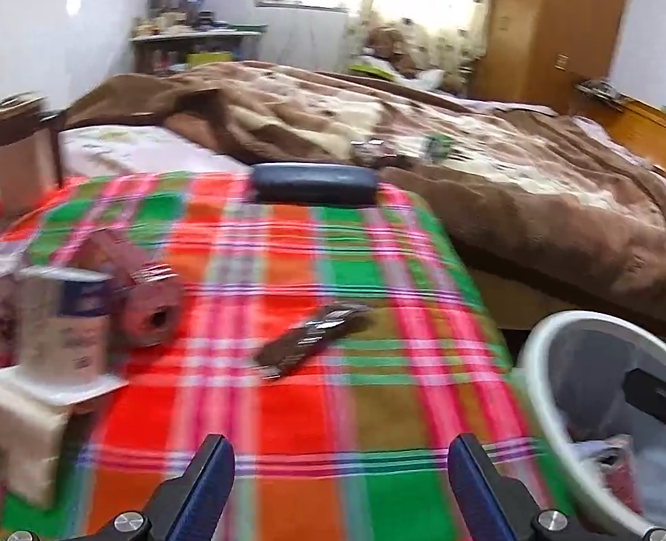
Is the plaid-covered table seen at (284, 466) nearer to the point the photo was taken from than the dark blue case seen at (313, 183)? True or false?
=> true
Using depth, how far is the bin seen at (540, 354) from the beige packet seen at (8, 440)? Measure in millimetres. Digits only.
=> 339
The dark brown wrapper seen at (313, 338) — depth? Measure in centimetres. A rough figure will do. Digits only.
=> 25
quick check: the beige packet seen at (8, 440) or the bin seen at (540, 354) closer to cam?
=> beige packet
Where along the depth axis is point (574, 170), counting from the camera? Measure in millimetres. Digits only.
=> 1139
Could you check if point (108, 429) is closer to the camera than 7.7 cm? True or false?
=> false
